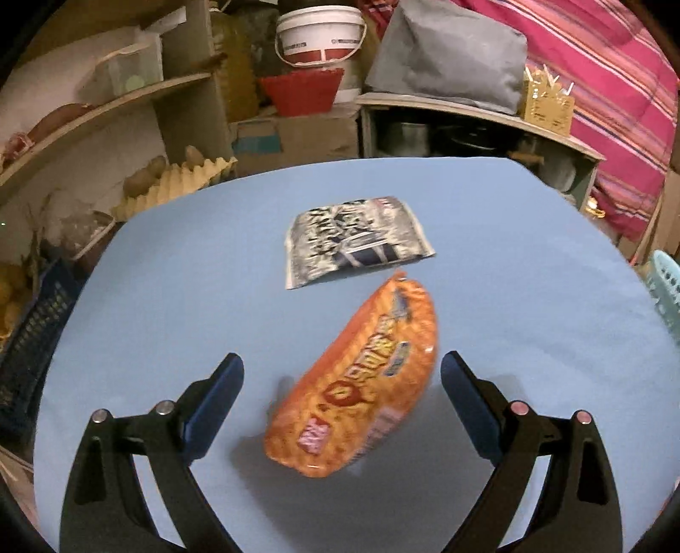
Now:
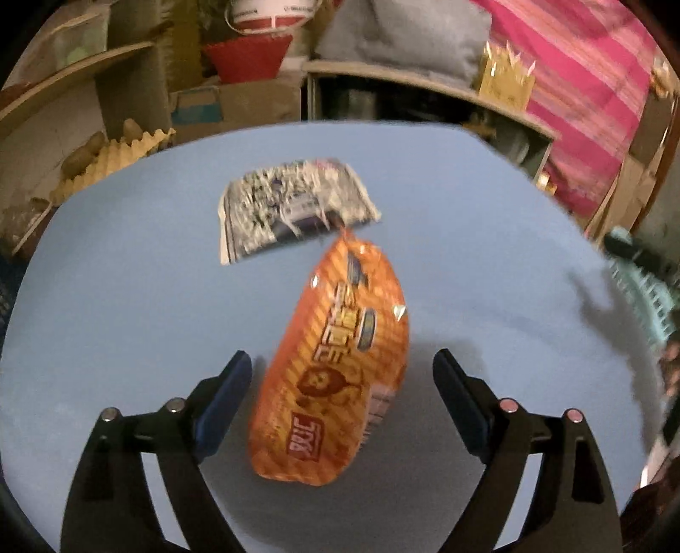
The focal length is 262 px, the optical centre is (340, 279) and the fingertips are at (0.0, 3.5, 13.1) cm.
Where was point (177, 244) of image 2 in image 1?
[244, 269]
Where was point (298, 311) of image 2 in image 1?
[343, 335]
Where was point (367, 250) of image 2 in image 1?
[414, 290]
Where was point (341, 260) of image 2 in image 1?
[389, 296]
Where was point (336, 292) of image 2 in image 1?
[379, 323]
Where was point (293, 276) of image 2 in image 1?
[347, 303]
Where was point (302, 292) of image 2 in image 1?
[351, 319]
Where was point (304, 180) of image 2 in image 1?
[365, 218]
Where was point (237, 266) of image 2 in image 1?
[300, 292]
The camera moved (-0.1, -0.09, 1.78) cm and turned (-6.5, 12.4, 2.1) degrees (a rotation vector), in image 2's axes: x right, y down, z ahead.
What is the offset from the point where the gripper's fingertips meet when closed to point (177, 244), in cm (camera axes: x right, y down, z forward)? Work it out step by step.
Match in image 1: (244, 269)
Lens distortion: too large to triangulate
Depth by eye ≈ 17.4 cm
Right of the camera ≈ -12.7 cm
Down from the camera ≈ -2.7 cm
Offset = (right, down, depth) - fingertips = (-12.7, -2.7, 17.4) - (0.0, 3.5, 13.1) = (-12.7, -6.2, 4.3) cm
If I closed now, would that point be between the fingertips? no
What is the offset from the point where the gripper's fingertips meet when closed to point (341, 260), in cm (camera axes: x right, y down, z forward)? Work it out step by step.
Match in image 1: (389, 296)
Lens distortion: small
Without the rotation = (389, 296) rotated by (6.5, -12.4, -2.1) degrees = (332, 265)
Disparity in x = 332 - 341 = -9 px, too small to triangulate
Depth by eye ≈ 15.2 cm
Right of the camera = (x - centre x) · depth / focal length = (341 - 340) · 15.2 / 262 = 0.1 cm
Down from the camera = (y - centre y) · depth / focal length = (260 - 279) · 15.2 / 262 = -1.1 cm
Offset = (right, down, depth) - fingertips = (0.1, -1.1, 15.2) - (0.0, 3.5, 13.1) = (0.1, -4.6, 2.1) cm
If I closed now, would that point be between the fingertips? no
